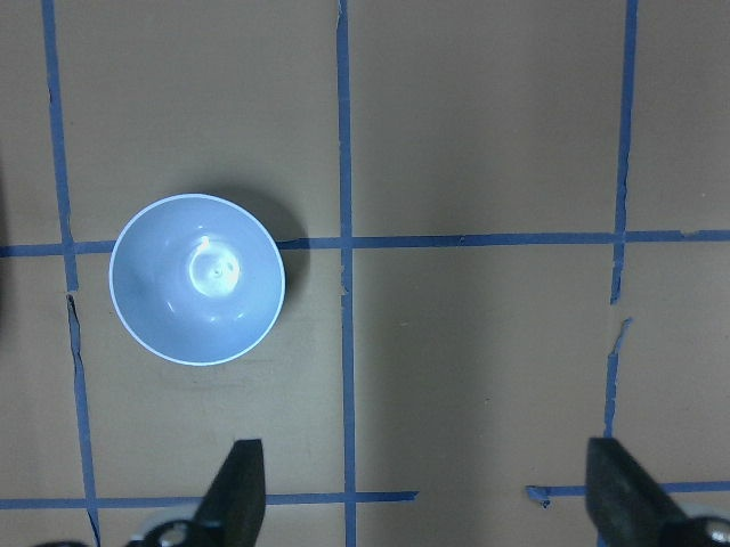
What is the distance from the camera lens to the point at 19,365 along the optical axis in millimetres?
480

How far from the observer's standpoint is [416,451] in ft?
1.623

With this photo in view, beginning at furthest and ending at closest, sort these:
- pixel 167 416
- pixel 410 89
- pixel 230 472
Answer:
pixel 167 416
pixel 410 89
pixel 230 472

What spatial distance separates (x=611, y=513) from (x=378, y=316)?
35.1 centimetres

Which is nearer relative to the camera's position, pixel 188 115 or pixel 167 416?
pixel 188 115

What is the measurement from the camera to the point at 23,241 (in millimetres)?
464

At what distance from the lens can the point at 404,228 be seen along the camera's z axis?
465mm

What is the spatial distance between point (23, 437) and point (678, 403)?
0.609 meters

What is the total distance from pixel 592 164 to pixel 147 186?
0.386 metres

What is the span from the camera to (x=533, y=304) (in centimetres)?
47.5

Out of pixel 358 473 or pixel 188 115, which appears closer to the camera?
pixel 188 115

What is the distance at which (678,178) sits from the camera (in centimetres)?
45.9

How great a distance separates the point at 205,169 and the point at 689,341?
0.460m

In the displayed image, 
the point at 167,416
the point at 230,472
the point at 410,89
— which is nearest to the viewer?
the point at 230,472

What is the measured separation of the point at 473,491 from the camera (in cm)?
50.1

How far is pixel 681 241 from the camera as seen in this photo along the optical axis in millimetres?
467

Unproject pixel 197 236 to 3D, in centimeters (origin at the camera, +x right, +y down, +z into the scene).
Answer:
(-14.6, -3.4, 45.5)

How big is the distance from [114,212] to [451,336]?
0.317 m

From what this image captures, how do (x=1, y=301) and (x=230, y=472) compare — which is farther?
(x=1, y=301)

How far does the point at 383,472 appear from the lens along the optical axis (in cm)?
49.7

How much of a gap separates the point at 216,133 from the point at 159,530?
401mm

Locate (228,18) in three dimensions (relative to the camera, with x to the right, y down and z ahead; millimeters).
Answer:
(-115, -213, 438)

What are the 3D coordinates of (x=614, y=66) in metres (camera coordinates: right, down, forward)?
(0.208, -0.177, 0.446)
